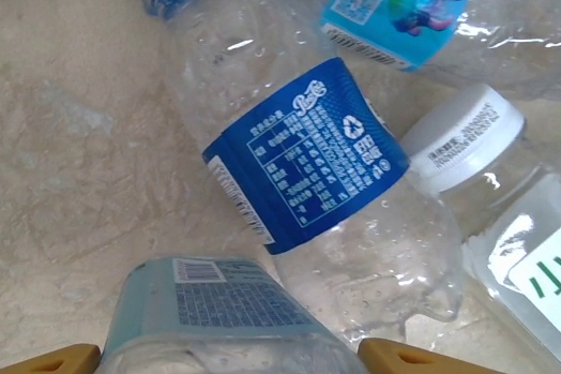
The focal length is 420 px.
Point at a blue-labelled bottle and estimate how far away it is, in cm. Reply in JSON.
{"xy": [276, 114], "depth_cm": 11.8}
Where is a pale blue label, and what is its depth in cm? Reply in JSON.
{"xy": [397, 3], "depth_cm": 12.1}
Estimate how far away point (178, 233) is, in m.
0.179
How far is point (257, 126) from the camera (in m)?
0.120
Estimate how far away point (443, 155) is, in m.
0.137
